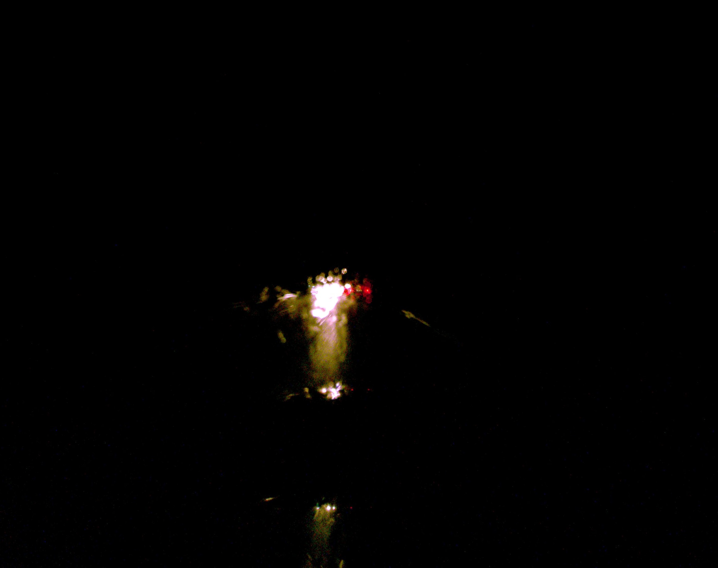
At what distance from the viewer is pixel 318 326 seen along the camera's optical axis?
9878 millimetres

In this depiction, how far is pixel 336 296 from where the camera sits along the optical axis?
32.6m

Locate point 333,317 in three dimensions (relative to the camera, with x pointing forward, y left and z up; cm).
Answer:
(1214, 137, -158)

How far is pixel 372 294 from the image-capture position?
23.5 metres

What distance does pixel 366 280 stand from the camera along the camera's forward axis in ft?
76.6

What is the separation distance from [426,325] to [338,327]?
300 cm

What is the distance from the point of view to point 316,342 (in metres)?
6.91

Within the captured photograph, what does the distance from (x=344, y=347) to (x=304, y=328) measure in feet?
10.4

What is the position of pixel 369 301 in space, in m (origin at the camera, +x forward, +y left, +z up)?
(23.23, -0.46, -1.60)

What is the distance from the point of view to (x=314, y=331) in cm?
869

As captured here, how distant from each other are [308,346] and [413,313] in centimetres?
665

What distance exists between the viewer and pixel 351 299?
76.7 ft

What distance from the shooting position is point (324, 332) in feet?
27.3

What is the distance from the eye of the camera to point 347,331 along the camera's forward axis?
846 centimetres

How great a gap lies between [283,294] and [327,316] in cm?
2970

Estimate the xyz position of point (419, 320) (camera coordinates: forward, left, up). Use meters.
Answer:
(9.92, -2.04, -1.40)
